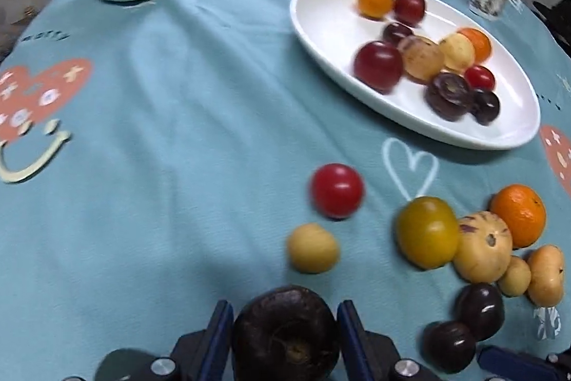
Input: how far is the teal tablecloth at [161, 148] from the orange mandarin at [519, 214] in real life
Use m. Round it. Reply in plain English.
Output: Measured in 3D, the distance from the orange mandarin at [519, 214] to the teal tablecloth at [161, 148] is 0.24 metres.
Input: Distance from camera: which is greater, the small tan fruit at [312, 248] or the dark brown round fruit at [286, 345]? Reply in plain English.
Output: Of the pair the small tan fruit at [312, 248] and the dark brown round fruit at [286, 345], the one farther out is the small tan fruit.
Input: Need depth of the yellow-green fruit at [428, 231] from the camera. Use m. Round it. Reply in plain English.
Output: The estimated depth of the yellow-green fruit at [428, 231] from the camera is 0.16 metres.
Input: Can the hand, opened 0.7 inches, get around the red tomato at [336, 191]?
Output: No.
